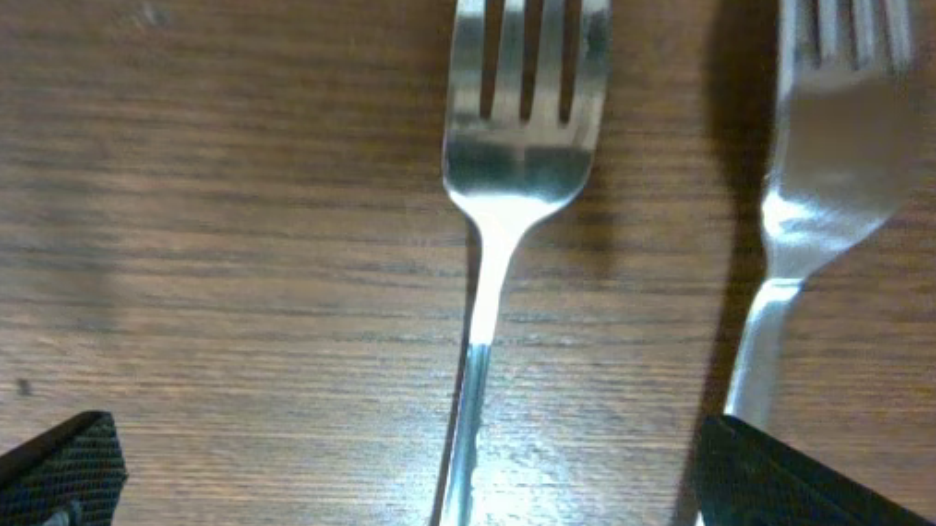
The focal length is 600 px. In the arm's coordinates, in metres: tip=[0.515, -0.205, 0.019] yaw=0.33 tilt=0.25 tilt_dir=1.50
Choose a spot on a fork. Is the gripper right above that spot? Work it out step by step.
Fork: pixel (839, 181)
Going straight down, the gripper lands at: (387, 373)
Offset right in the picture ≈ 0.074 m
Offset up in the picture ≈ 0.041 m
Picture right, in the arm's axes = (cos(yaw), sin(yaw)) = (cos(0.33), sin(0.33)) = (0.946, 0.324)
Picture up, in the arm's axes = (-sin(yaw), cos(yaw)) = (-0.324, 0.946)
Move = offset right × picture right + offset up × picture up = 0.074 × (0.946, 0.324) + 0.041 × (-0.324, 0.946) = (0.057, 0.063) m
Goal = tip + move = (0.515, -0.205) + (0.057, 0.063) = (0.572, -0.142) m
Distance to move = √(0.057² + 0.063²) = 0.085 m
Lined up (within 0.02 m)? 0.085 ≥ 0.02, so no
